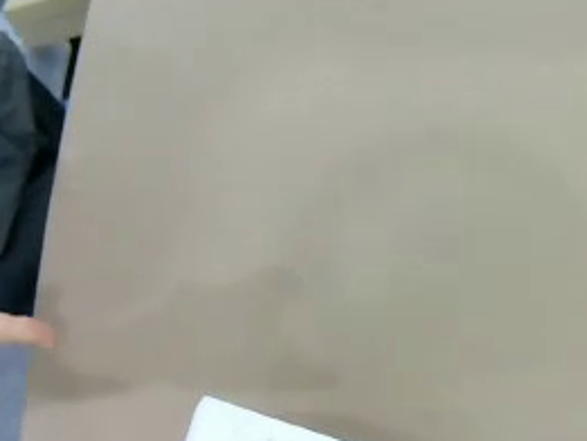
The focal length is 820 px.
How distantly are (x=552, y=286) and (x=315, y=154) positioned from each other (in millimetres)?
188

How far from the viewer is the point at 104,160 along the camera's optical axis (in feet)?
2.030

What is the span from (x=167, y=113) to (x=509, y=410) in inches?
13.21

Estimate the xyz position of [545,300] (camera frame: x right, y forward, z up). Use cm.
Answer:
(15.5, 48.5, -4.9)

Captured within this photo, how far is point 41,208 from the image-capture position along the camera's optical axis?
2.552 ft

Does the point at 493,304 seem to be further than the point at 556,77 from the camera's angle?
No

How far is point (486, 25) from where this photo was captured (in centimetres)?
57.6

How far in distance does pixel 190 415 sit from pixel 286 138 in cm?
20.4

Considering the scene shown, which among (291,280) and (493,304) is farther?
(291,280)

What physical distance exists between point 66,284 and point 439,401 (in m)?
0.283

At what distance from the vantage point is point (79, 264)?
1.929 feet

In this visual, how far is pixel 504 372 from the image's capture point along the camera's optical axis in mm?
475

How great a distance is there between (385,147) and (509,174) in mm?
87

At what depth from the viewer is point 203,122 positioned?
0.607 metres

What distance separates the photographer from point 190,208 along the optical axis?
0.581m

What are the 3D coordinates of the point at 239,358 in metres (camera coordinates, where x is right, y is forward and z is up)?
(-0.036, 0.524, -0.089)

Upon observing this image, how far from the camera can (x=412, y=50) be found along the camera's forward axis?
584 mm

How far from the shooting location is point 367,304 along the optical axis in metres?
0.516

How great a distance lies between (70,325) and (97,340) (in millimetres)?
27

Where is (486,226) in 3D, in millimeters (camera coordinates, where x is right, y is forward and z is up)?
(124, 515, -3)
